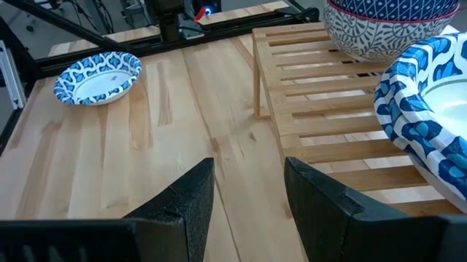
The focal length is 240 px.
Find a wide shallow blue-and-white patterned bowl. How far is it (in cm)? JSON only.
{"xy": [98, 79], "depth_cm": 59.7}
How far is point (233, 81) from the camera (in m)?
0.547
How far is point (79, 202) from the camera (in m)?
0.364
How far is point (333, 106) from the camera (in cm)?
22.6
